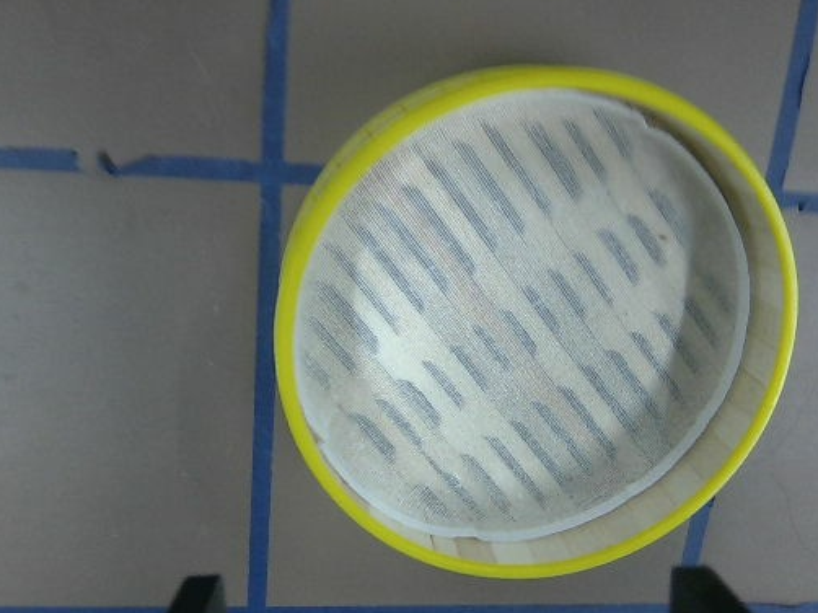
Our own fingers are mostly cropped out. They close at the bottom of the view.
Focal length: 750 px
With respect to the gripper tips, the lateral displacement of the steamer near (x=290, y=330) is 50 millimetres left.
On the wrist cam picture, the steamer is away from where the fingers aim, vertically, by 39 millimetres up.
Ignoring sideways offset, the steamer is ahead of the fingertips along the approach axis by 142 millimetres.
